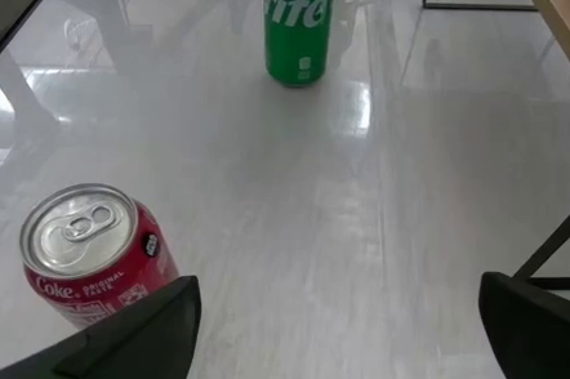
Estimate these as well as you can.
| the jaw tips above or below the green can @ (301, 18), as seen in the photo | Below |
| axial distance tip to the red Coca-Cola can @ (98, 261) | 78 mm |
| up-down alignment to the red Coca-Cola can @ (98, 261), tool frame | Down: 24 mm |
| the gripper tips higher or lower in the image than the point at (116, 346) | Higher |
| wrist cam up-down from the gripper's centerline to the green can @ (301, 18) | Up: 105 mm |
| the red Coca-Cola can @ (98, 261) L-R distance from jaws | Left: 103 mm |
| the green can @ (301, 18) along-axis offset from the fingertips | 337 mm |
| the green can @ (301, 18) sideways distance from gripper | Left: 12 mm |
